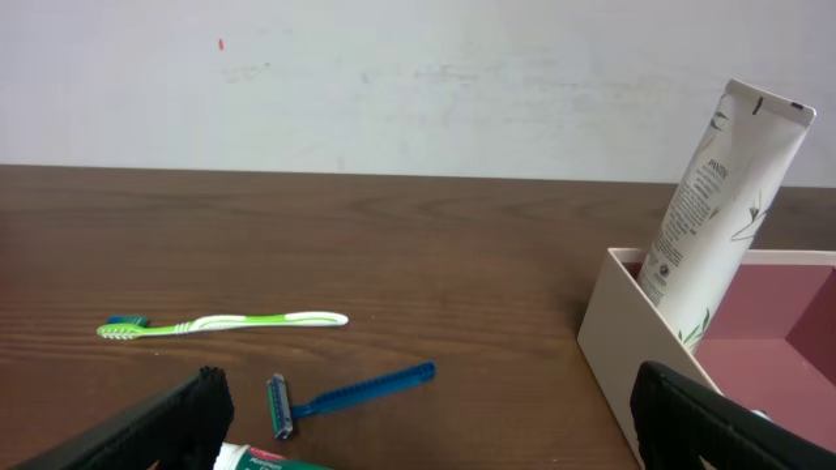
(1) Work out how far left or right the toothbrush located at (126,327) is from the claw. Report lengths in m.
Solution: Approximately 0.231 m left.
(2) Is the blue razor less than 0.1 m away from the gripper tips or not?
Solution: no
(3) Along the line the hand is pointing, how far ahead of the fingertips does the toothbrush located at (126,327) lie, in m?
Solution: I'd say 0.193 m.
